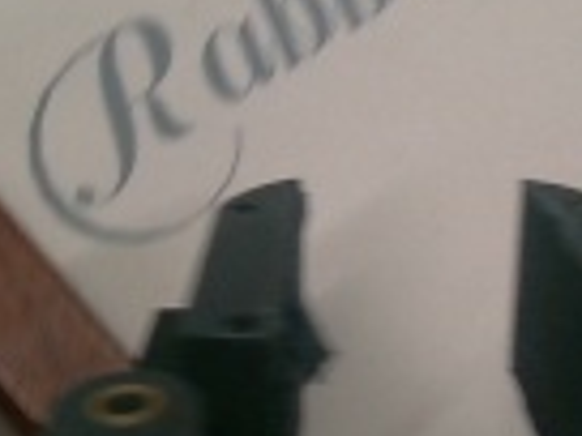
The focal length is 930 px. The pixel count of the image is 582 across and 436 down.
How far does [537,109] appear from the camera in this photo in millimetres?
146

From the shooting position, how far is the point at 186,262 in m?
0.124

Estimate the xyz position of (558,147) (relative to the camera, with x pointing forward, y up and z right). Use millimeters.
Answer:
(144, 11, 42)

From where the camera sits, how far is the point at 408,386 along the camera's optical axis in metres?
0.121

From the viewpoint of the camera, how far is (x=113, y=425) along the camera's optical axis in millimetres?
68

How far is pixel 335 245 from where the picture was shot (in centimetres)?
12.9

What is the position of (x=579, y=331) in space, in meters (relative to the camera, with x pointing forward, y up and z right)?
(0.083, -0.010, 0.026)

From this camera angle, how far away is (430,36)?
149 millimetres

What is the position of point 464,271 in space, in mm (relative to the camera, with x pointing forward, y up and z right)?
(131, -8, 25)

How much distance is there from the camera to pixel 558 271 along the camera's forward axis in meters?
0.089

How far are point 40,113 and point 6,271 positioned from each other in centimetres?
3.1

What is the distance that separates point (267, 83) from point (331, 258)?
2.9cm

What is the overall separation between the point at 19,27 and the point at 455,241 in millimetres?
70

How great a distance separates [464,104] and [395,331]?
0.040 metres

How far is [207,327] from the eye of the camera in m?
0.075

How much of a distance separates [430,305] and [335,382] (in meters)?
0.018

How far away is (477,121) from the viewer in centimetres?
14.3
